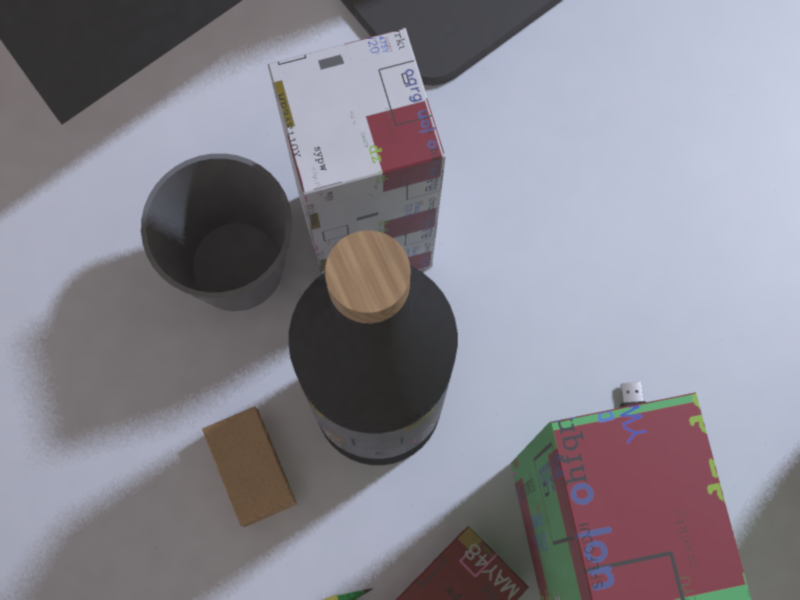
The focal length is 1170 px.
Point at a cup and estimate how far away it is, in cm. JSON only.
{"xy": [218, 230], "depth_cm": 72.6}
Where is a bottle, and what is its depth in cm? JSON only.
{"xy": [373, 350], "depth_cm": 47.0}
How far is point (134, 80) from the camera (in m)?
0.754
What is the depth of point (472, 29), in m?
0.753
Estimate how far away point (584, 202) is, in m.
0.736
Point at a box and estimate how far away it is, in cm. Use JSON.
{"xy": [249, 466], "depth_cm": 67.3}
